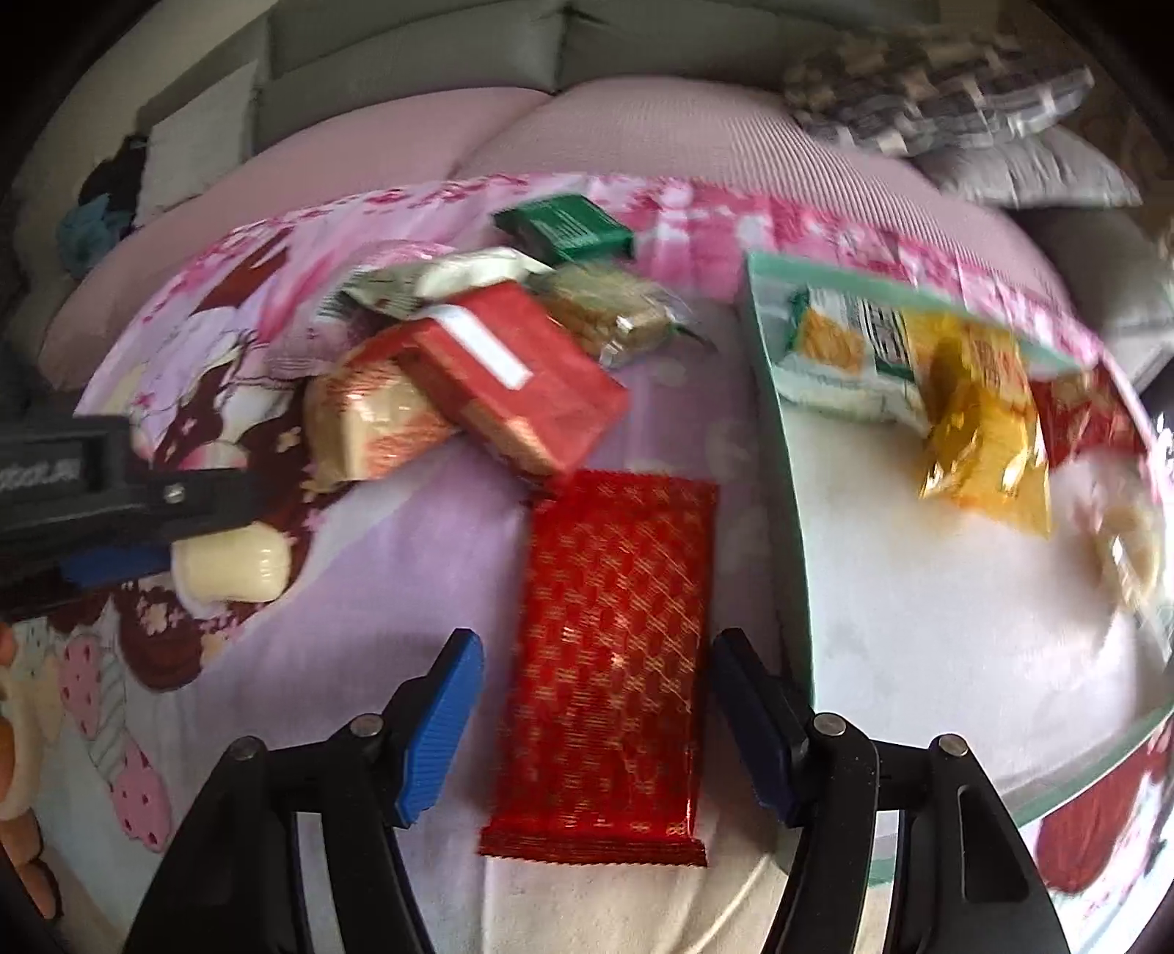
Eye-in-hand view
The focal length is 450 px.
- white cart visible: No.
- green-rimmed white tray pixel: column 778, row 470
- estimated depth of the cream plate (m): Not in the image.
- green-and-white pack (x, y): column 844, row 353
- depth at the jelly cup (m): 0.12
